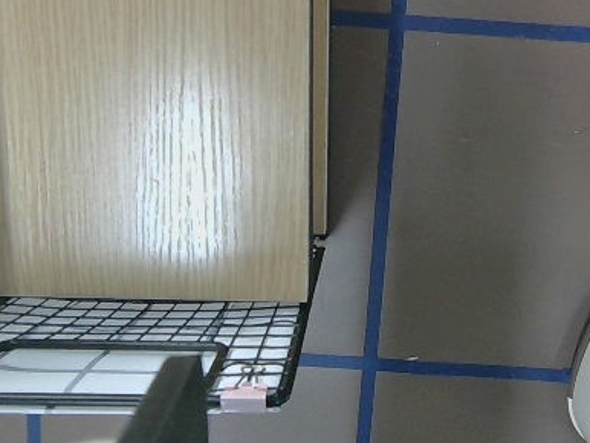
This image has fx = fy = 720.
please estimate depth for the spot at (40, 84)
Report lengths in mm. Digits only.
377
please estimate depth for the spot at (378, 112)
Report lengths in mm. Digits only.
469
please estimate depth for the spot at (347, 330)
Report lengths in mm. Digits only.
507
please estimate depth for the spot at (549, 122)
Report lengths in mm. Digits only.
459
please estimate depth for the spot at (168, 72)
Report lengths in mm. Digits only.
368
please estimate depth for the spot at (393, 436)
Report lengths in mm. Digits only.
523
